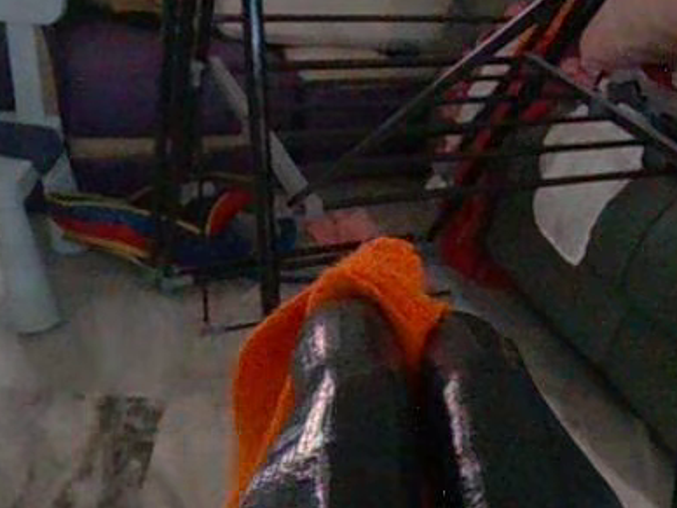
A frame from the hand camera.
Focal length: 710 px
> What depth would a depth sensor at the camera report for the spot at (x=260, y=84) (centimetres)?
65.0
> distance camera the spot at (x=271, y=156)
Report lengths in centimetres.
65.6
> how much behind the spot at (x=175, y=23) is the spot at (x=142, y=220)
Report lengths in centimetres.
35.0
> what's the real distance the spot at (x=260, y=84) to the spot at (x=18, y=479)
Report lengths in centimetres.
65.2
